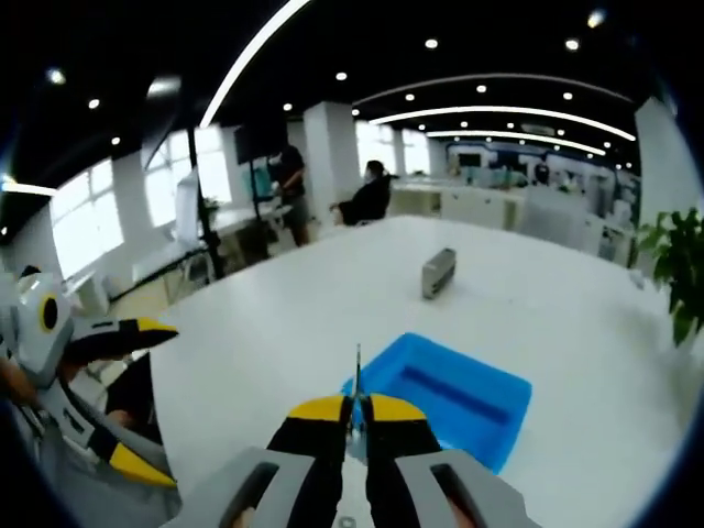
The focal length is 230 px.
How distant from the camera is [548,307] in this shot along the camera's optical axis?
35.2 centimetres

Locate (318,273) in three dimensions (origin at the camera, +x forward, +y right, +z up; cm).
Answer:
(60.0, -9.4, 2.0)

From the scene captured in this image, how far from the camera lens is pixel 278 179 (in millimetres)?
2116

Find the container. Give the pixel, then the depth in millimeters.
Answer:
(452, 397), 235 millimeters

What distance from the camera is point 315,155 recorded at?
11.388ft

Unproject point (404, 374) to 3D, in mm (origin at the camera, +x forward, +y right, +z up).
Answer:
(279, 63, -120)

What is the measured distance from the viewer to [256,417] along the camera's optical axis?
234 mm

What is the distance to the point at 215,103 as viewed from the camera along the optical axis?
209.6 centimetres

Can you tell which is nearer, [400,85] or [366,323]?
[366,323]

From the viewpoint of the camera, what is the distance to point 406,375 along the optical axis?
27.7cm

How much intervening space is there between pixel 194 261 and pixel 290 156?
1353 mm

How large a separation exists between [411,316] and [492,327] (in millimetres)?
144

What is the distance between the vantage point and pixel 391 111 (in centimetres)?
368.3

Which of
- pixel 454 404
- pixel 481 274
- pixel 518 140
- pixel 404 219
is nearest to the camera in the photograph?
pixel 454 404

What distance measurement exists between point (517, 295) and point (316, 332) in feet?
1.35

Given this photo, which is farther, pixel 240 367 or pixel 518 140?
pixel 518 140

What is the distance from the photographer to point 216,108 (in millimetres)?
2238

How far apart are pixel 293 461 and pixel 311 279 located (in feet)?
1.73

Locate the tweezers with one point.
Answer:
[356, 374]
